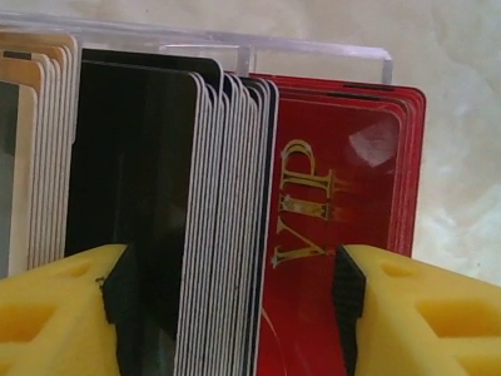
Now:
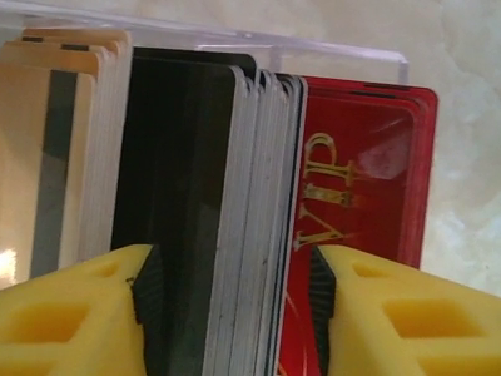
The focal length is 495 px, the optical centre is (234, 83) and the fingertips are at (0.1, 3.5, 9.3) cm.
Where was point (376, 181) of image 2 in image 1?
[359, 190]
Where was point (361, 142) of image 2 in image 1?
[342, 148]
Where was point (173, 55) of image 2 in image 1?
[130, 60]
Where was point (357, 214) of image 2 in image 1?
[339, 228]
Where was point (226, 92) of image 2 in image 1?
[187, 100]
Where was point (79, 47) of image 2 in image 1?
[21, 54]
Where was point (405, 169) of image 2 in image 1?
[390, 176]
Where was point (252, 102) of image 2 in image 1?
[217, 110]
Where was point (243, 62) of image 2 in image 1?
[206, 67]
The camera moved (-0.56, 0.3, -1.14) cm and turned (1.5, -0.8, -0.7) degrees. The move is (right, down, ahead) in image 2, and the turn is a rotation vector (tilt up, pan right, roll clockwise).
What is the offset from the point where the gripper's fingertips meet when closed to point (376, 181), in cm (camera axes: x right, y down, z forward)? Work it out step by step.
Match in image 1: (359, 190)
Lens distortion: small
With the camera's turn undone = (359, 190) rotated by (-1.5, 0.8, 0.7) degrees = (366, 206)
Shift in y = 206 - 181 = 25 px
Pixels from centre = 206 - 83 = 123 px
Depth = (focal length × move down - pixels from centre × move ahead) / shift = (495 × 0.3 - 123 × (-1.14)) / 25 = (148.5 - (-140.22)) / 25 = 288.72 / 25 = 11.5 cm
Right of the camera = (x - centre x) × depth / focal length = (376 - 234) × 11.5 / 495 = 3.3 cm
Down from the camera = (y - centre y) × depth / focal length = (181 - 83) × 11.5 / 495 = 2.3 cm
From the fingertips = (right, down, depth) - fingertips = (3.3, 2.3, 11.5) - (0.1, 3.5, 9.3) = (3.2, -1.2, 2.2) cm
Would closing now pinch that exact spot? no
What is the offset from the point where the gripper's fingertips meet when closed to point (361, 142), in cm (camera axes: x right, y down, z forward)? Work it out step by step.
Match in image 1: (342, 148)
Lens distortion: small
With the camera's turn undone = (342, 148) rotated by (-1.5, 0.8, 0.7) degrees = (349, 163)
Shift in y = 163 - 142 = 21 px
Pixels from centre = 163 - 83 = 80 px
Depth = (focal length × move down - pixels from centre × move ahead) / shift = (495 × 0.3 - 80 × (-1.14)) / 21 = (148.5 - (-91.2)) / 21 = 239.7 / 21 = 11.4 cm
Right of the camera = (x - centre x) × depth / focal length = (361 - 234) × 11.4 / 495 = 2.9 cm
Down from the camera = (y - centre y) × depth / focal length = (142 - 83) × 11.4 / 495 = 1.4 cm
From the fingertips = (right, down, depth) - fingertips = (2.9, 1.4, 11.4) - (0.1, 3.5, 9.3) = (2.8, -2.1, 2.1) cm
Would closing now pinch that exact spot? no
